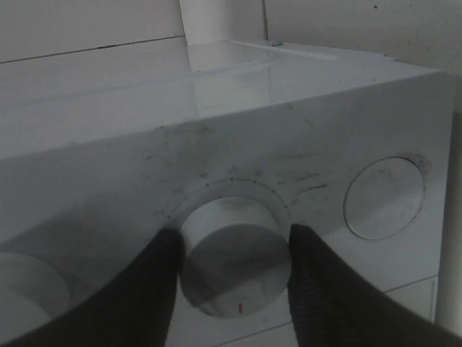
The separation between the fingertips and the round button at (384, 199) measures 6.5 cm.
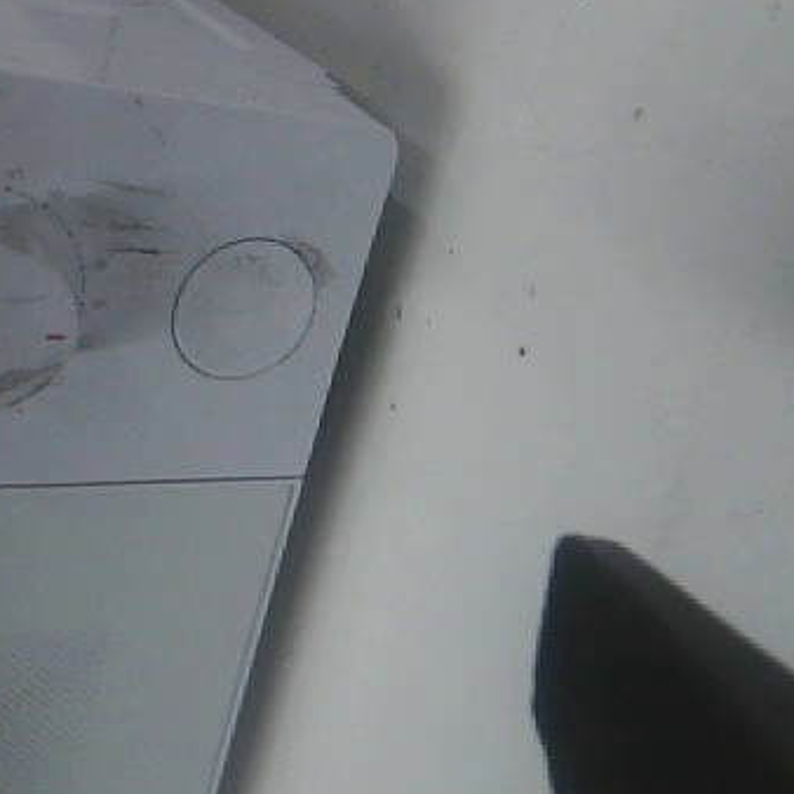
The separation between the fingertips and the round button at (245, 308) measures 14.8 cm.
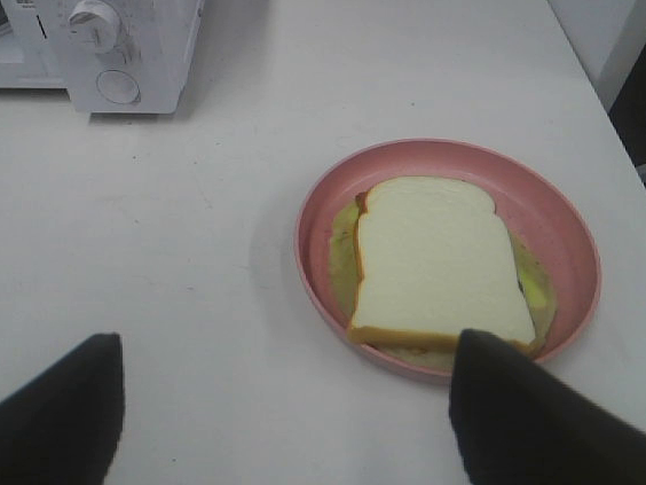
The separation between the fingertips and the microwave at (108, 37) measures 39.2 cm.
